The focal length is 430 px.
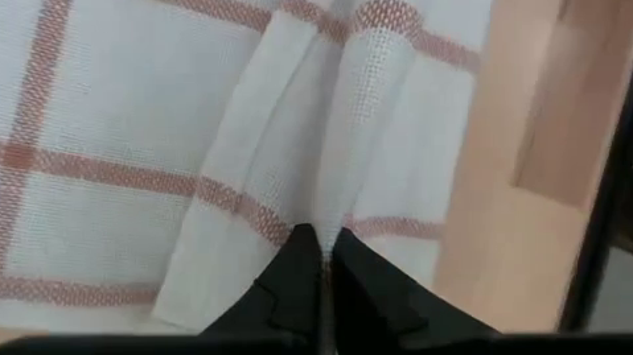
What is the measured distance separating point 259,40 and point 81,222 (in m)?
0.075

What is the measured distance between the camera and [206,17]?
0.124m

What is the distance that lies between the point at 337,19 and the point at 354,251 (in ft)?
0.221

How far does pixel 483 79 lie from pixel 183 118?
119mm

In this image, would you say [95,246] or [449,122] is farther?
[449,122]

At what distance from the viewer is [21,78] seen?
10.7 centimetres

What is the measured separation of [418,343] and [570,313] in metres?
0.197

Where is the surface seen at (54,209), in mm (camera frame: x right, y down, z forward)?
(-73, 9, 113)

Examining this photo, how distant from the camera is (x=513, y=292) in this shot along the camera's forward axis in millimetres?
198

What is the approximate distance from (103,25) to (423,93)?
10.1cm

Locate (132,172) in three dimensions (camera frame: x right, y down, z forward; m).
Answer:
(-0.053, -0.002, 0.120)

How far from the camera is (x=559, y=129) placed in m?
0.196

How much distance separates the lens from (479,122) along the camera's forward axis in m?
0.177

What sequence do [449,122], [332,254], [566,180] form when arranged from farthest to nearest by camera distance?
[566,180] > [449,122] > [332,254]

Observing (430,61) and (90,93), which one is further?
(430,61)

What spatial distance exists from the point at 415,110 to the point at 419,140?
0.034 ft

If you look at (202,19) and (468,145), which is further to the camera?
(468,145)

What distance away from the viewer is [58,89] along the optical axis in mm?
111

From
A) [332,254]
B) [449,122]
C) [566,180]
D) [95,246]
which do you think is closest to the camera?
[332,254]

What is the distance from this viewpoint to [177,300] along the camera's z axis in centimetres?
12.2

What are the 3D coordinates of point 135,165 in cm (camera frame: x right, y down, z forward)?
(-5.3, -0.3, 12.1)

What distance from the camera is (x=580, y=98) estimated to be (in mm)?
198

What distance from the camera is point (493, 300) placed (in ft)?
0.634
